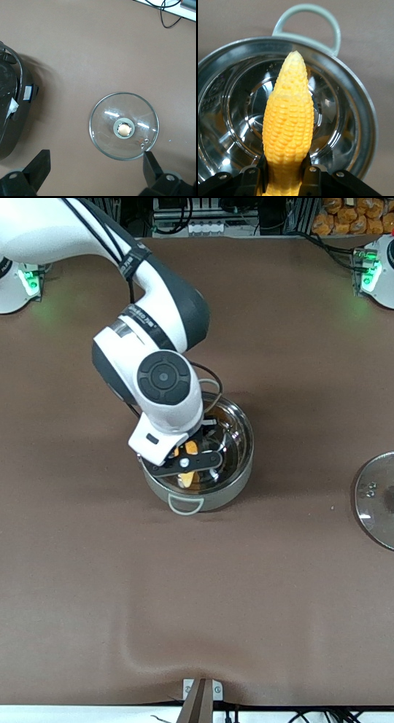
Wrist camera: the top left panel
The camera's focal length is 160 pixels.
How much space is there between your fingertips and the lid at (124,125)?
Roughly 341 millimetres.
